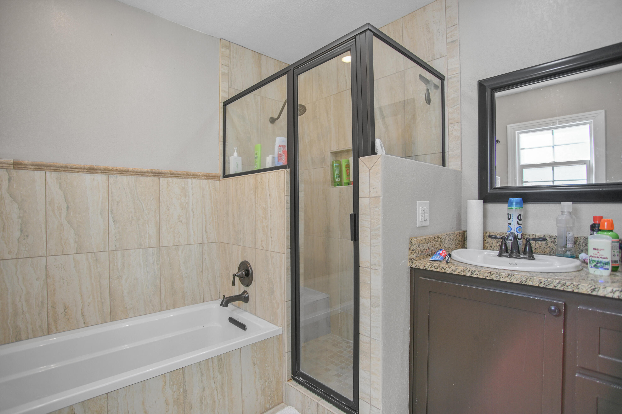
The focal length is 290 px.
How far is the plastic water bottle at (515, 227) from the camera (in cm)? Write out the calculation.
Opposite edges: (521, 198), (521, 249)
True size ≈ 26.0 cm
Size in pixels = 249 - 198 = 51 px
Depth = focal length * true size / size in pixels = 290 * 26.0 / 51 = 147.8 cm
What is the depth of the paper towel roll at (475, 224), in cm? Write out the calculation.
Opposite edges: (474, 199), (474, 249)
True size ≈ 27.5 cm
Size in pixels = 249 - 199 = 50 px
Depth = focal length * true size / size in pixels = 290 * 27.5 / 50 = 159.5 cm
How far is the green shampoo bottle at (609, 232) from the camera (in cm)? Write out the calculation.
Opposite edges: (601, 219), (618, 267)
True size ≈ 19.6 cm
Size in pixels = sqrt((618 - 601)^2 + (267 - 219)^2) = 51 px
Depth = focal length * true size / size in pixels = 290 * 19.6 / 51 = 111.5 cm
